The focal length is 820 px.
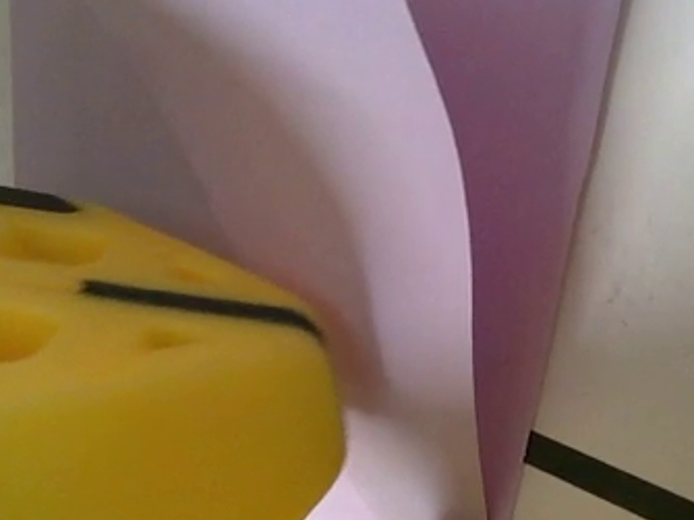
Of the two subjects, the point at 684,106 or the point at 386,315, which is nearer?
the point at 684,106

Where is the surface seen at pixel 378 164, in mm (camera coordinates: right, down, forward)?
(3, -10, 85)

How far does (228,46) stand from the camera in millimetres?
96

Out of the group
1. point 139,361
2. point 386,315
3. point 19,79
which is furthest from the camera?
point 19,79

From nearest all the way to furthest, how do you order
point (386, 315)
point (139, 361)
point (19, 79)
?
point (139, 361) < point (386, 315) < point (19, 79)

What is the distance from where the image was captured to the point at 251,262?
10.3cm

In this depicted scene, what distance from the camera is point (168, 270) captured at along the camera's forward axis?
0.086 m

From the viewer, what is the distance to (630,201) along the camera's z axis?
0.235 feet

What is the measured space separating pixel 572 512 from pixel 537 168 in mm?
36

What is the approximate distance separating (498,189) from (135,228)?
0.043 meters

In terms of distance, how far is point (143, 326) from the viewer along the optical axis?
0.073m

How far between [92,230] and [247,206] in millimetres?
18

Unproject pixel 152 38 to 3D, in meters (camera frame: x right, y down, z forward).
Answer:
(-0.024, -0.028, 0.108)

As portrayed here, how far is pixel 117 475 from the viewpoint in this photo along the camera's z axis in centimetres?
6.3

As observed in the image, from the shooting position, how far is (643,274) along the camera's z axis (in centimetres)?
7.2

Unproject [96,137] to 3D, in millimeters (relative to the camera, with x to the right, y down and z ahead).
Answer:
(-36, -18, 123)

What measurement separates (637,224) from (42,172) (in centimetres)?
9.7

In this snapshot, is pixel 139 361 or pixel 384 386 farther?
pixel 384 386

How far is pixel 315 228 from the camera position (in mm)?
93

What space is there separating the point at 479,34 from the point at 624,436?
4.1cm

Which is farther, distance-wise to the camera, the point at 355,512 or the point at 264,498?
the point at 355,512

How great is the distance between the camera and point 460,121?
7.8cm

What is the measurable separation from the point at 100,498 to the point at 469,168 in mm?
43
